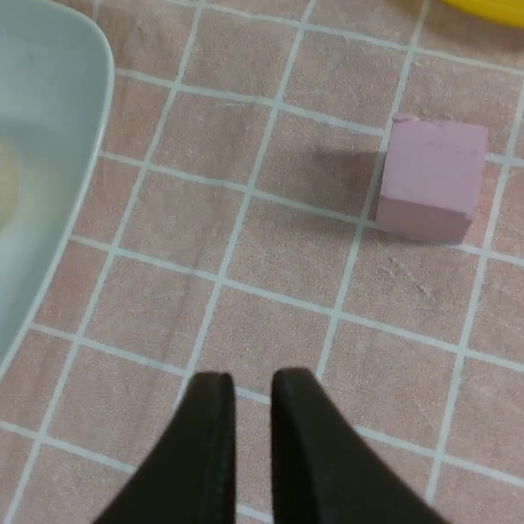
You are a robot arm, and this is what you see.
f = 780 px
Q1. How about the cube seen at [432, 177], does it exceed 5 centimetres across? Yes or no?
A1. No

